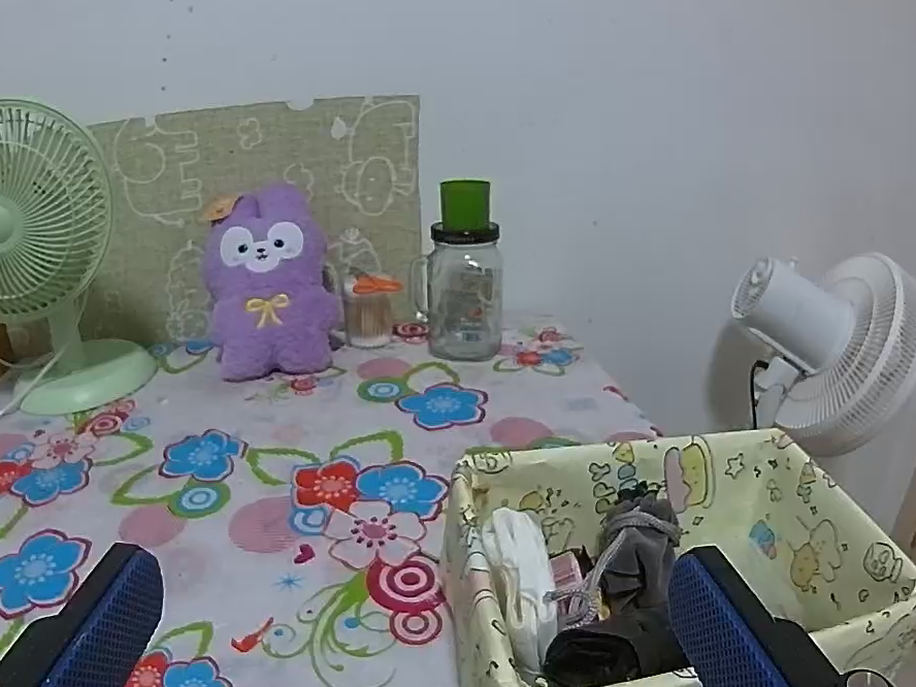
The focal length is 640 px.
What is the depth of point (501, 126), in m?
0.73
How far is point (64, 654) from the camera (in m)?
0.07
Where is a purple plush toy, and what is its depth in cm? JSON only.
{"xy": [266, 250], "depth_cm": 65.4}
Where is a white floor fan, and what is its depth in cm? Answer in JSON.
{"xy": [845, 338], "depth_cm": 67.7}
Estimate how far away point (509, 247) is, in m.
0.79
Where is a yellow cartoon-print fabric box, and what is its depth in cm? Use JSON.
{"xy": [748, 492], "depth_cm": 33.1}
